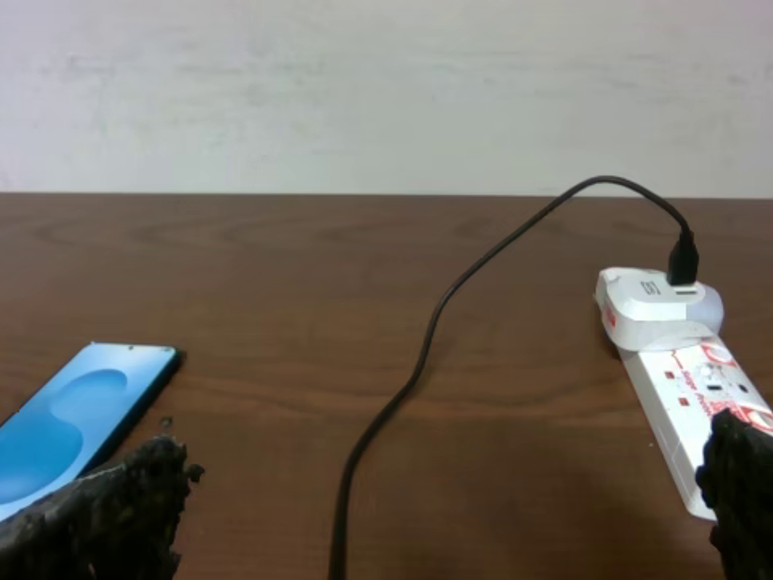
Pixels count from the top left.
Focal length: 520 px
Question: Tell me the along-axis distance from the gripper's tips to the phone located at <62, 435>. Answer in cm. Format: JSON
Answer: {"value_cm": 16.1}

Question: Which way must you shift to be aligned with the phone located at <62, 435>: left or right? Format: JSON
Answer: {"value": "left"}

